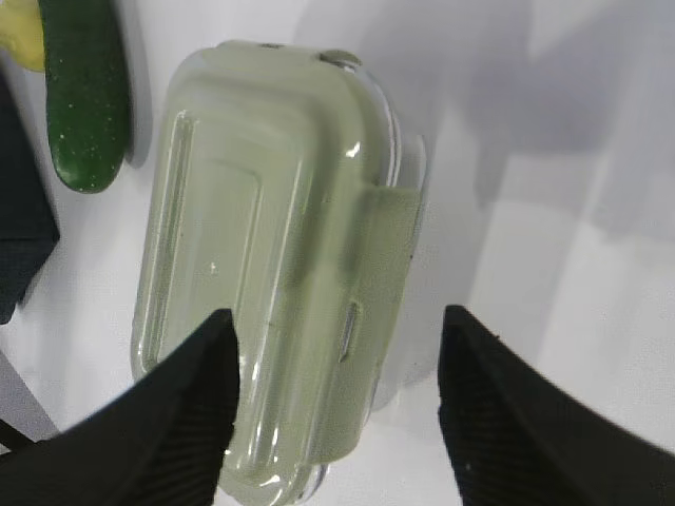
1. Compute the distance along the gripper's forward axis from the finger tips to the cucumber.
19.9 centimetres
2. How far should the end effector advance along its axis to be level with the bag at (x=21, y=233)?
24.1 centimetres
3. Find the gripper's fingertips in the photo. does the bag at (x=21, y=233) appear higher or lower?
higher
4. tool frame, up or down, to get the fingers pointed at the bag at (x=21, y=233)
down
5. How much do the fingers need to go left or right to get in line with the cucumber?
13.4 centimetres left
